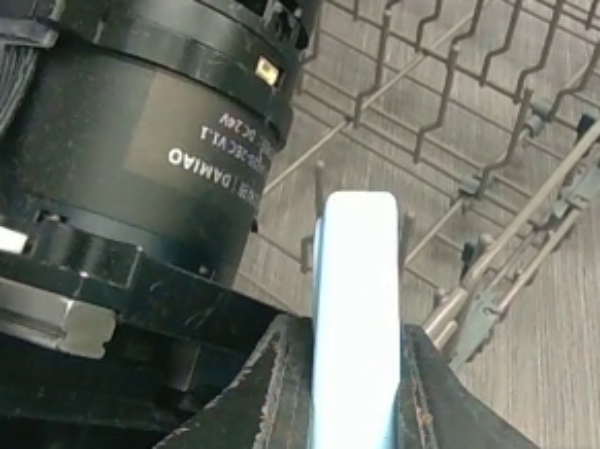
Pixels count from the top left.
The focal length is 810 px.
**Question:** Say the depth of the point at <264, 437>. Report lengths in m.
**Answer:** 0.090 meters

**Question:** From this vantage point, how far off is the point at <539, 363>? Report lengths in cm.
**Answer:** 42.2 centimeters

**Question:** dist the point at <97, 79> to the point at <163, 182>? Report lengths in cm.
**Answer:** 2.0 centimeters

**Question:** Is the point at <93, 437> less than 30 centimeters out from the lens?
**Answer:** Yes

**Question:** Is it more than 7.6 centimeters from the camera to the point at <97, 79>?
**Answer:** Yes

